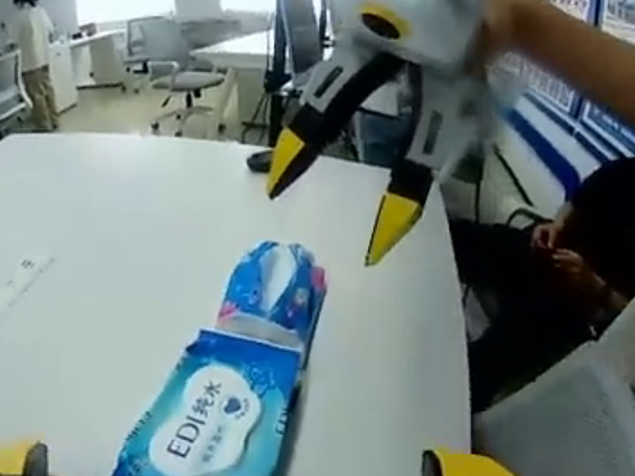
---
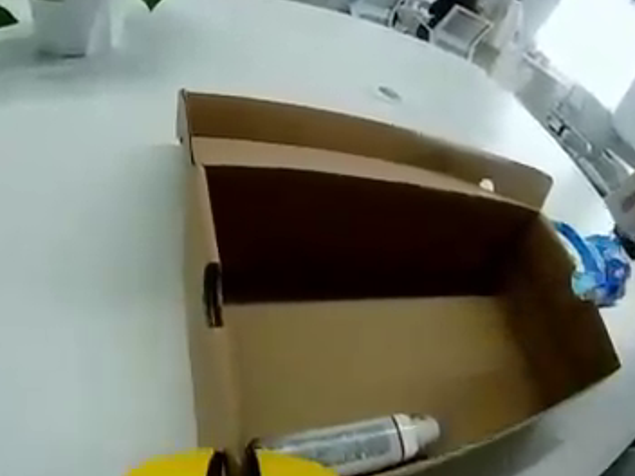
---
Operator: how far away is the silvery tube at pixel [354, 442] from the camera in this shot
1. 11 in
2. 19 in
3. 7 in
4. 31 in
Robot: 3
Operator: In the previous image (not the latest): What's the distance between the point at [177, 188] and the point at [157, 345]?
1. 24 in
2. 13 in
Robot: 2
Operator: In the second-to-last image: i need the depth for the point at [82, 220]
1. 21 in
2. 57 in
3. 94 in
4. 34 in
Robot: 1
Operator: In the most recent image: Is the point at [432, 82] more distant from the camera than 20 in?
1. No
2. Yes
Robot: 2
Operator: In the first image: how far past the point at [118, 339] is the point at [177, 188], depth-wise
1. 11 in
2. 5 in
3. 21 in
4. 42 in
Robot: 1
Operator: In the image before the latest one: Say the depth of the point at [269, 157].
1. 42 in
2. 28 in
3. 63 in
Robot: 2
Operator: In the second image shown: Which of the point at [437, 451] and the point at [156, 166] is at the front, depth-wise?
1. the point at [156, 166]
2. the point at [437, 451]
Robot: 2
